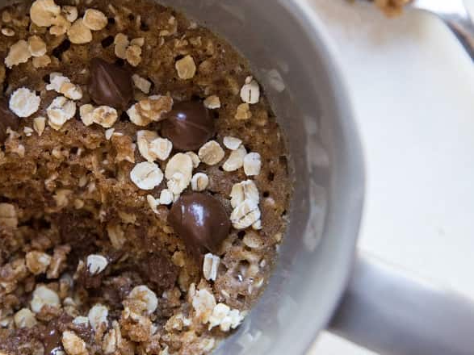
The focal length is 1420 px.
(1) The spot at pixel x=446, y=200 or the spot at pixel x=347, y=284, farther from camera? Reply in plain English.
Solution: Of the spot at pixel x=446, y=200 and the spot at pixel x=347, y=284, the camera is farther from the spot at pixel x=446, y=200.
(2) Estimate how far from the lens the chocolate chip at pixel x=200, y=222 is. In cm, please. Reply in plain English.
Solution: From the viewpoint of this photo, the chocolate chip at pixel x=200, y=222 is 28.5 centimetres away.
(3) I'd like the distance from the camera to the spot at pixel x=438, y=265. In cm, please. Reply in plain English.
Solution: As far as I can tell, the spot at pixel x=438, y=265 is 31.8 centimetres from the camera.
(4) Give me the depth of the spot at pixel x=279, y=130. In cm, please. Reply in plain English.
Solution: The spot at pixel x=279, y=130 lies at roughly 28.5 centimetres from the camera.
